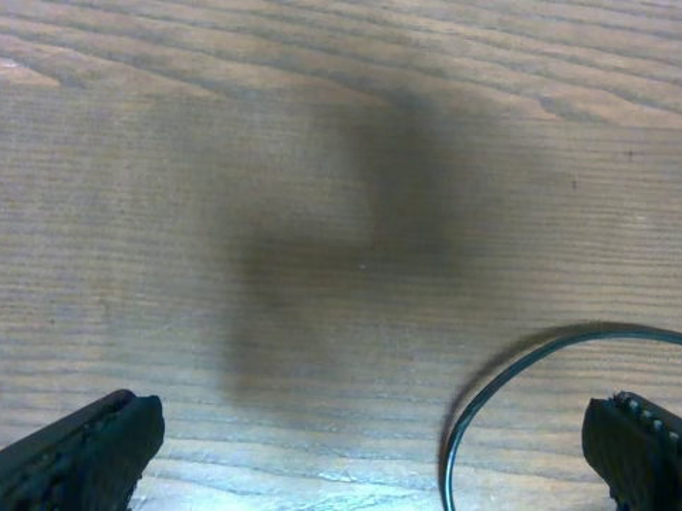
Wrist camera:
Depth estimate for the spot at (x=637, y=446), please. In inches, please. approximately 3.0 in
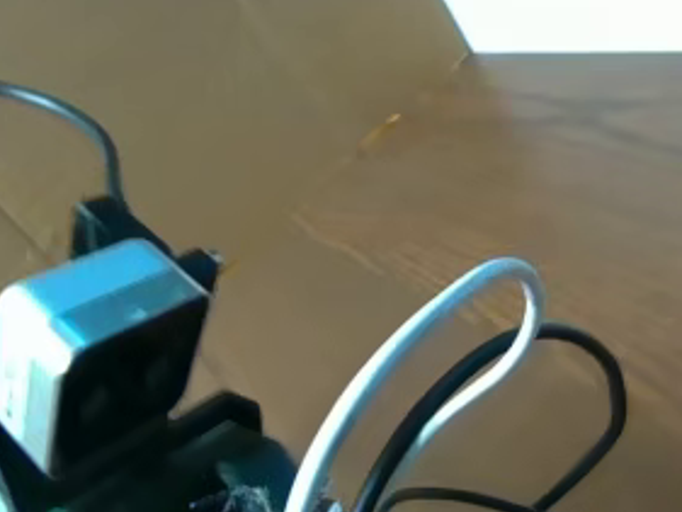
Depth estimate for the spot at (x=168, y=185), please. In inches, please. approximately 38.3 in
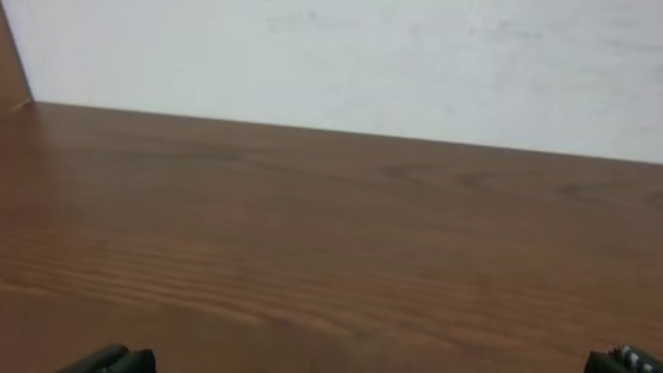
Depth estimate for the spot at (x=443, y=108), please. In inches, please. approximately 23.0 in
